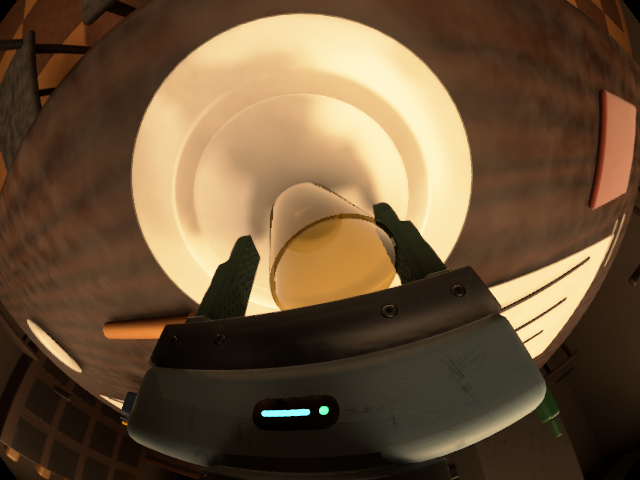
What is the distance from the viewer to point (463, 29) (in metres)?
0.10

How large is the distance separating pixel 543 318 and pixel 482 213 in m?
0.39

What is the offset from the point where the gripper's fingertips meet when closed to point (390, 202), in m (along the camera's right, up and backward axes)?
(0.055, 0.022, -0.009)

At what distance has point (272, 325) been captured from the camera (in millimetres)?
63

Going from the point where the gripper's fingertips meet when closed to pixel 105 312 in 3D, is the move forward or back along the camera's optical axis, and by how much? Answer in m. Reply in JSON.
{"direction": "forward", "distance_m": 0.068}

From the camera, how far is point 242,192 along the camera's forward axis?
0.15m

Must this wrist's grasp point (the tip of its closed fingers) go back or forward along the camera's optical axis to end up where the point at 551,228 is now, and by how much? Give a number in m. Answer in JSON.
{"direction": "forward", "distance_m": 0.041}

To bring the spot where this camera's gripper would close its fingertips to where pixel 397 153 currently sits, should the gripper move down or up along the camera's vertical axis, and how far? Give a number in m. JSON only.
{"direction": "up", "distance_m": 0.053}

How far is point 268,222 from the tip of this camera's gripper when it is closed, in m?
0.04

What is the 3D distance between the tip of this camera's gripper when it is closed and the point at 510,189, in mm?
190

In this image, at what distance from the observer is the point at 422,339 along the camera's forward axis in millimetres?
49

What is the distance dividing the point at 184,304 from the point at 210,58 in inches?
8.79

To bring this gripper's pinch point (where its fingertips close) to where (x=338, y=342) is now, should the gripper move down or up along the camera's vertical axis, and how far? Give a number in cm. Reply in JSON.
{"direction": "down", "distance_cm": 3.0}

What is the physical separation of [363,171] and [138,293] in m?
0.26

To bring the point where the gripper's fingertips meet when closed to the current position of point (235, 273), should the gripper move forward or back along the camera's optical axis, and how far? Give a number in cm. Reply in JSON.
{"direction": "back", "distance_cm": 3.5}

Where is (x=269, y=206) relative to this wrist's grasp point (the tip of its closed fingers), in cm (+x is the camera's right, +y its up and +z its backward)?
(-3.1, 1.8, -0.5)

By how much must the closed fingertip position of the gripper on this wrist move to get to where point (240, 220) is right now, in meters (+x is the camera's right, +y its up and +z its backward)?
(-0.053, 0.009, -0.009)

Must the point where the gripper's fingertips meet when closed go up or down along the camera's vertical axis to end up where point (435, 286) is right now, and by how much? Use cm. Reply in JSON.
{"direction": "down", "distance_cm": 1.8}

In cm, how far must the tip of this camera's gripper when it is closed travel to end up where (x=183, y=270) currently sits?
11.6

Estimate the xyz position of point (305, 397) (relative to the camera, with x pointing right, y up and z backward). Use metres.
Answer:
(-0.003, -0.033, -0.041)
